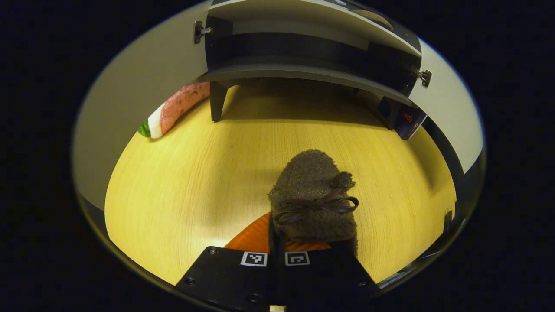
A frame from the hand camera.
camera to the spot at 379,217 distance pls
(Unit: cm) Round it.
16 cm, roughly.
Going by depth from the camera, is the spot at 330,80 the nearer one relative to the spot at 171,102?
Yes.
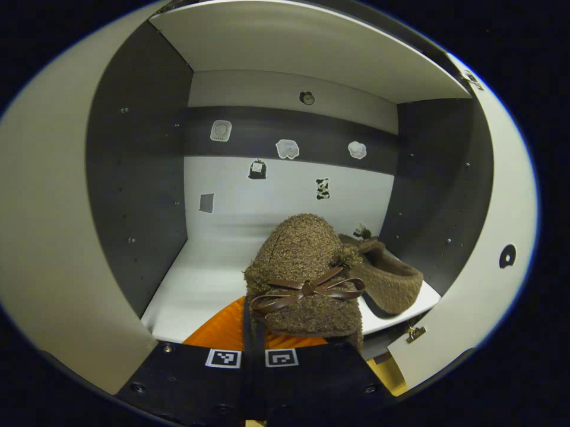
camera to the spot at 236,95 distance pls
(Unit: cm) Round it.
29 cm, roughly.
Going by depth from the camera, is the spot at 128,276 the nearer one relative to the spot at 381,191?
Yes.
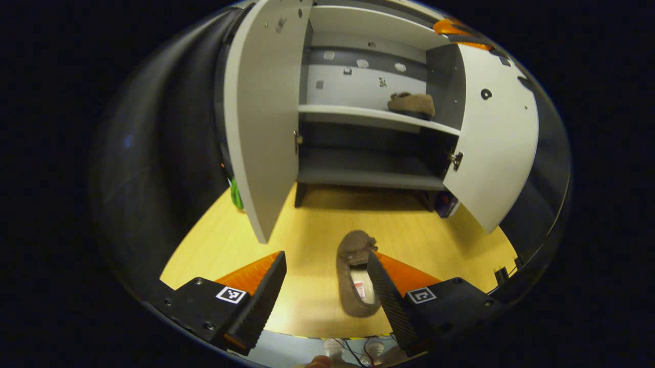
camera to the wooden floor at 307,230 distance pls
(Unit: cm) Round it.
42 cm, roughly.
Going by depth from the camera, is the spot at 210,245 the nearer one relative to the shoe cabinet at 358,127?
Yes.
